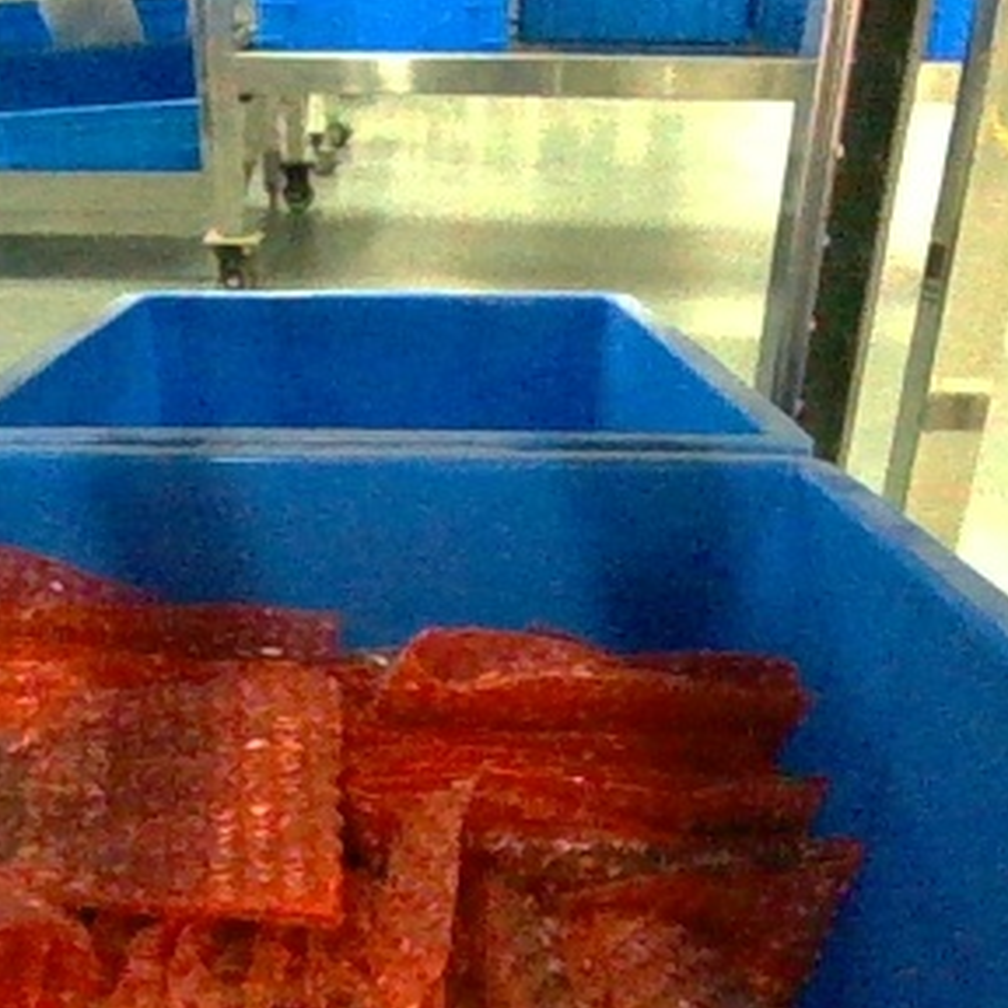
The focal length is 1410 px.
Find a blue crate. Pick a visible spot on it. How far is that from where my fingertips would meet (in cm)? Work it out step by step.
Where the fingertips would meet: at (503, 1007), depth ≈ 10.1 cm
Blue crate: at (183, 365), depth ≈ 97.5 cm
Ahead = object depth - fingertip depth = 97.5 - 10.1 = 87.4 cm
Right of the fingertips ≈ -14.5 cm
Down from the fingertips ≈ -24.9 cm
Distance = sqrt(ahead^2 + right^2 + down^2) = sqrt(87.4^2 + (-14.5)^2 + (-24.9)^2) = 92.0 cm
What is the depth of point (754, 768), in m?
0.448
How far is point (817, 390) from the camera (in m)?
0.810
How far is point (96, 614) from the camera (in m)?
0.487
